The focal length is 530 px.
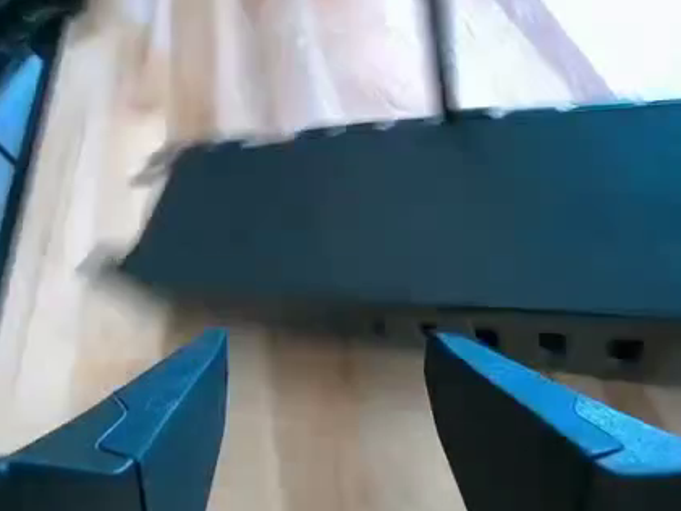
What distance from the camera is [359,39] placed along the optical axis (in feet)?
0.78

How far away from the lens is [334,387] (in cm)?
15.8

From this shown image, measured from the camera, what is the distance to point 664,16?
187 millimetres

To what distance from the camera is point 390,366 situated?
0.512ft

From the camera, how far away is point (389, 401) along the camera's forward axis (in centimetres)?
15.0

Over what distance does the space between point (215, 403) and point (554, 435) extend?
5.2 centimetres

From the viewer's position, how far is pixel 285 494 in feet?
0.48

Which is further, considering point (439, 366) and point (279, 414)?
point (279, 414)

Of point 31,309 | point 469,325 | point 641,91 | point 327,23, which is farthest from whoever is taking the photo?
point 327,23

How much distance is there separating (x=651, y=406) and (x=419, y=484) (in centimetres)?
5.8

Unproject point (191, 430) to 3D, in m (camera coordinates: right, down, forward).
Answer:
(-0.021, 0.025, 0.073)

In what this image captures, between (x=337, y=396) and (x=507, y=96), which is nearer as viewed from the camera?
(x=337, y=396)

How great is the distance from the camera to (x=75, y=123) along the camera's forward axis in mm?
291

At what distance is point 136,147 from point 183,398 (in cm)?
21.7

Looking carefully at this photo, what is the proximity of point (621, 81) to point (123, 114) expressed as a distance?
0.23 metres

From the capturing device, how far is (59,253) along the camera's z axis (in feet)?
0.78

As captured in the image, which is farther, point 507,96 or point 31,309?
point 31,309

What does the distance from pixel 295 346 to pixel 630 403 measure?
9.2 centimetres

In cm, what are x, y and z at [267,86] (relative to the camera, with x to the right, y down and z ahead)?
(-3.4, -7.9, 24.3)

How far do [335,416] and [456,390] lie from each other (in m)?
0.07

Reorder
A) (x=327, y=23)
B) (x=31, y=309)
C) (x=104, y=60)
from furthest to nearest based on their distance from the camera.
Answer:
(x=104, y=60) → (x=327, y=23) → (x=31, y=309)

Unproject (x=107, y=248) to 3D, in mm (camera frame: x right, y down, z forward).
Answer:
(-105, -3, 226)

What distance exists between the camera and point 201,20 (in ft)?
0.97
